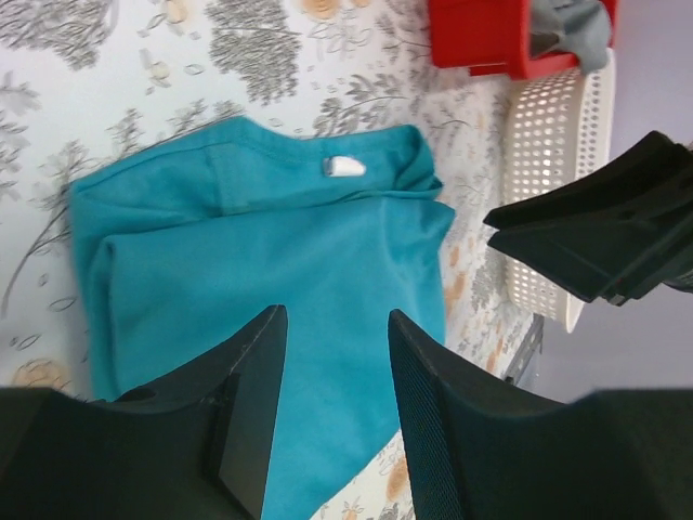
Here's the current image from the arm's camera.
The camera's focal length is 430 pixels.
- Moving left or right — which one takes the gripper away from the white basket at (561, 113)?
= left
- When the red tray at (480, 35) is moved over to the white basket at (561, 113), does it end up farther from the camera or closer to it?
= farther
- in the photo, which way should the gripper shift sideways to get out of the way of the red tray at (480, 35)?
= left
